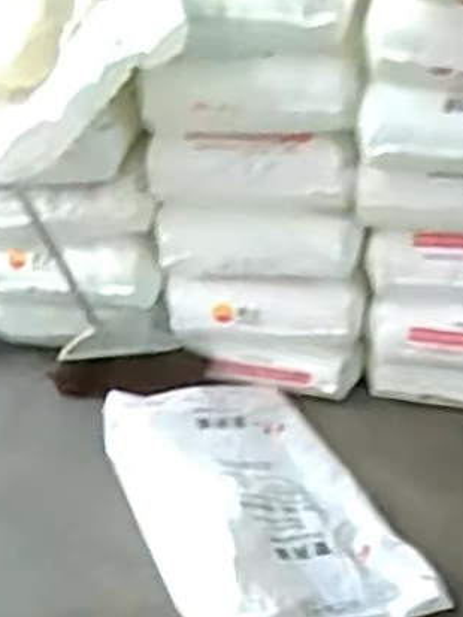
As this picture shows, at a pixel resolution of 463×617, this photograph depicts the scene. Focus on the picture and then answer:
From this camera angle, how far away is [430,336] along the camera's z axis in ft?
6.191

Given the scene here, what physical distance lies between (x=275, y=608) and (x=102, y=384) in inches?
25.88

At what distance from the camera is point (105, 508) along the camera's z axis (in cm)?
177.0

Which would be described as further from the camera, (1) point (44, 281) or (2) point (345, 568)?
(1) point (44, 281)

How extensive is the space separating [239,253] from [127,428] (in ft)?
1.302

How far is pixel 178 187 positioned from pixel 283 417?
47.7 centimetres

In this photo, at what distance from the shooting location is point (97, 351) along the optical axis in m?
1.967

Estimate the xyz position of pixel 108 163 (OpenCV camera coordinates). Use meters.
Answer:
(-0.224, -0.261, 1.871)

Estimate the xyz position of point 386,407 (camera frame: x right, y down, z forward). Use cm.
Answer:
(31.8, 20.3, 199.6)

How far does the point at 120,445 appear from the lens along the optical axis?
1.803m

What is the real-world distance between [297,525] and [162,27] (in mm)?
845

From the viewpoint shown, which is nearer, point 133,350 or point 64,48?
point 64,48

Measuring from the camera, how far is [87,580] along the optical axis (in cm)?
167.6

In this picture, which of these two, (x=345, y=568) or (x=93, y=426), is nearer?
(x=345, y=568)

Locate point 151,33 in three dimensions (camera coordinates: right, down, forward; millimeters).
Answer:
(-124, -432, 1646)

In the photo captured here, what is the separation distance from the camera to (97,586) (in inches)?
65.57

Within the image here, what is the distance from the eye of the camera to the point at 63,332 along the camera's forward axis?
2019 millimetres

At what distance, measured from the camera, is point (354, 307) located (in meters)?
1.904

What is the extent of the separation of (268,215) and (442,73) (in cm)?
41.7

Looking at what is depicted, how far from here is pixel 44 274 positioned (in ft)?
6.379

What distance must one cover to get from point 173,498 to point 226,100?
2.288ft
